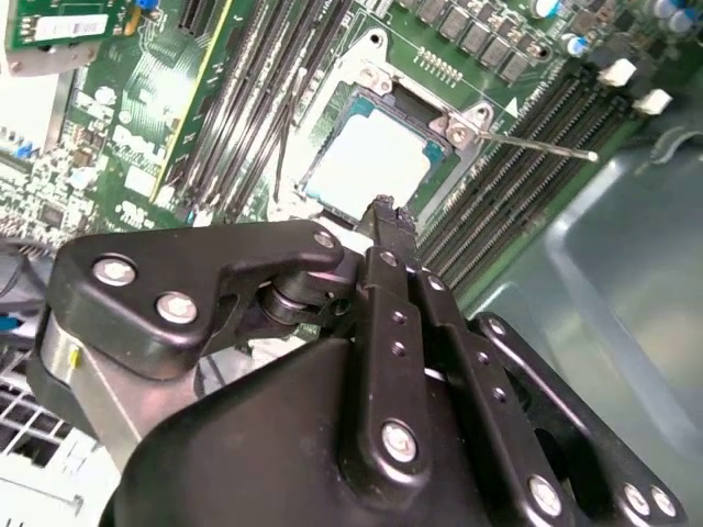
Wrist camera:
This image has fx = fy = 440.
What's the depth to the point at [327, 164]? 199 mm
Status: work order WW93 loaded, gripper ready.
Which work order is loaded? Work order WW93 is loaded.
Which has the larger distance to the camera, the point at [412, 443] or the cpu at [368, 159]? the cpu at [368, 159]
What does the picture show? A black robotic hand with jointed fingers reaches over a green computer motherboard with a processor in its open socket and rows of memory slots.
What's the z-distance of the point at [222, 112] from the camera? 194 mm
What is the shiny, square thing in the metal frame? A computer processor
